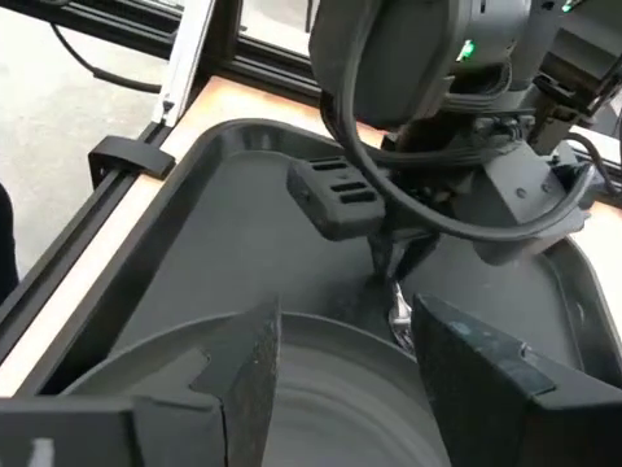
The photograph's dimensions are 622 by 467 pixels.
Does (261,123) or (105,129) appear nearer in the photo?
(261,123)

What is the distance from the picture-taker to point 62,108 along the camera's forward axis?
5.157ft

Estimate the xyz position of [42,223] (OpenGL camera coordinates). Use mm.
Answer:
(-775, 28, -1211)

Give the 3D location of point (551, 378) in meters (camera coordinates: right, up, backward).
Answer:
(0.036, -0.022, -0.063)

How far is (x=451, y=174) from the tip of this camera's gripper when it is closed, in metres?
0.136

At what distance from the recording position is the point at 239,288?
0.283m

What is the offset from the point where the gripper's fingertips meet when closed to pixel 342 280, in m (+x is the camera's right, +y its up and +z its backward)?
(0.013, -0.015, -0.201)

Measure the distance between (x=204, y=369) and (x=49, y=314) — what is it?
21.9 centimetres

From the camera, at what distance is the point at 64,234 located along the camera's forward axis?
0.914 ft

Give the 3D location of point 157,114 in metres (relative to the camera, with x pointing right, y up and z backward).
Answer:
(-0.138, 0.106, -0.379)

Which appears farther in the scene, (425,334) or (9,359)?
(9,359)

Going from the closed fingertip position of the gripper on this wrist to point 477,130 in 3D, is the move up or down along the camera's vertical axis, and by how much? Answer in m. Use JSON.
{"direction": "up", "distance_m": 0.071}

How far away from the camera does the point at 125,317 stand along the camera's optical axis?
0.249 m

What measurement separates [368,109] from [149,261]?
182 millimetres

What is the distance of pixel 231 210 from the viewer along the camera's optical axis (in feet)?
1.076

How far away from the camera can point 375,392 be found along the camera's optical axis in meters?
0.242

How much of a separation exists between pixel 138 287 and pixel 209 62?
0.889ft

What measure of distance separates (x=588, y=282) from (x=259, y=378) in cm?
35.9

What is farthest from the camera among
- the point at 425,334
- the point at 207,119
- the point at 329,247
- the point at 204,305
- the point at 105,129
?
the point at 105,129

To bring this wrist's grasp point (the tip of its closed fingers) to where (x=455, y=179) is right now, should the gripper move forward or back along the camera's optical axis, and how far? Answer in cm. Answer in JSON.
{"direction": "forward", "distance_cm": 11.0}

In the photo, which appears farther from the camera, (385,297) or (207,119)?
(207,119)

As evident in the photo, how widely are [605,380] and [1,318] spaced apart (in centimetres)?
38.3

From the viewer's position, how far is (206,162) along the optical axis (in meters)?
0.344

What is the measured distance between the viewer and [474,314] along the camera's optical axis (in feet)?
1.057

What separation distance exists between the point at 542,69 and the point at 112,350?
44.5 centimetres

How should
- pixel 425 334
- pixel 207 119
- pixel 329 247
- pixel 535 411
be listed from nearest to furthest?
pixel 535 411 < pixel 425 334 < pixel 329 247 < pixel 207 119

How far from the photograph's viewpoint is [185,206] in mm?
314
